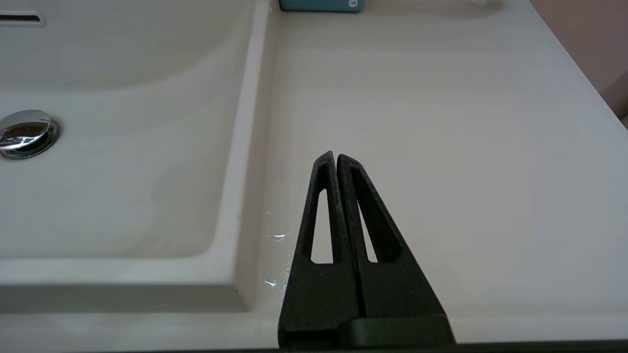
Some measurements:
Q1. Tell me the distance from the viewpoint to the surface at [354, 150]. Answer in centimeters. Answer in JSON.
A1. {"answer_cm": 31.6}

Q2. Tell me the distance from the viewpoint to the surface at [150, 234]. Answer in centimeters. Answer in JSON.
A2. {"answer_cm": 30.3}

Q3. Tell me the distance from the viewpoint to the surface at [158, 334]. Answer in centimeters. Answer in JSON.
A3. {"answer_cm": 22.2}

Q4. Tell me the distance from the viewpoint to the surface at [603, 121]. Answer in centimeters. Answer in JSON.
A4. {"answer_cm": 33.6}

Q5. Tell me the distance from the viewpoint to the surface at [4, 168]. Answer in centimeters. Answer in JSON.
A5. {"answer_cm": 35.8}

